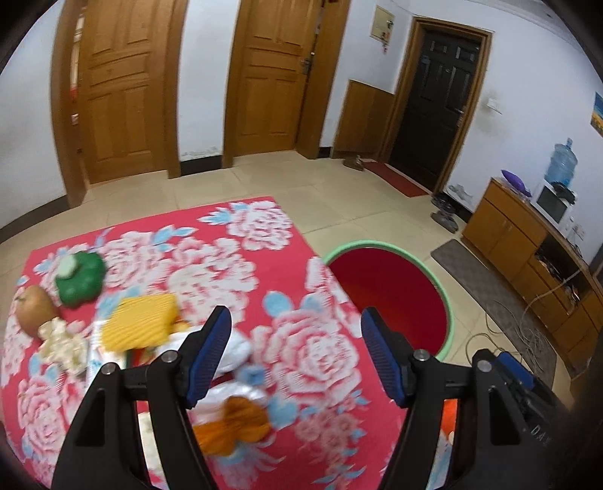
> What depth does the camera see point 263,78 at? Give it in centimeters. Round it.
160
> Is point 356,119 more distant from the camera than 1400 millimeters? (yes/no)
Yes
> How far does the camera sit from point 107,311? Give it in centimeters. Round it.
21
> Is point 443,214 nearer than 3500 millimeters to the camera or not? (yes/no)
Yes
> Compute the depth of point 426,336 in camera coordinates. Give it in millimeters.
345
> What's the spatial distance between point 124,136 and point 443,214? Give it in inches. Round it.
109
